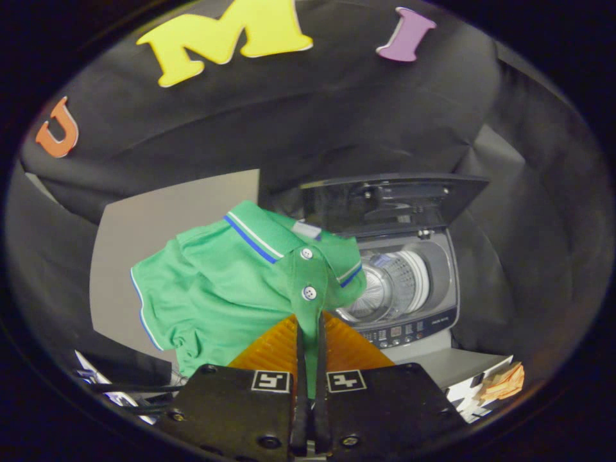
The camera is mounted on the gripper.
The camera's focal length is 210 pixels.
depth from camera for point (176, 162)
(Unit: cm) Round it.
57 cm
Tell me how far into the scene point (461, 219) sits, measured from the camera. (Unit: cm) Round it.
63 cm
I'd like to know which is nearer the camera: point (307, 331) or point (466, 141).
Point (307, 331)
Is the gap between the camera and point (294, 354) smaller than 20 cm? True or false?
True
